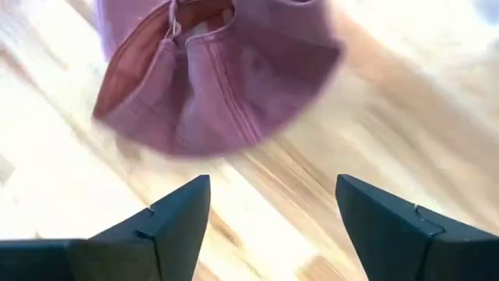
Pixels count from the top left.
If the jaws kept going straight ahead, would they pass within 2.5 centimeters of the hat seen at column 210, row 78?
No

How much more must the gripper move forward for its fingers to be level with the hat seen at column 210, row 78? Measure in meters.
Roughly 0.131 meters

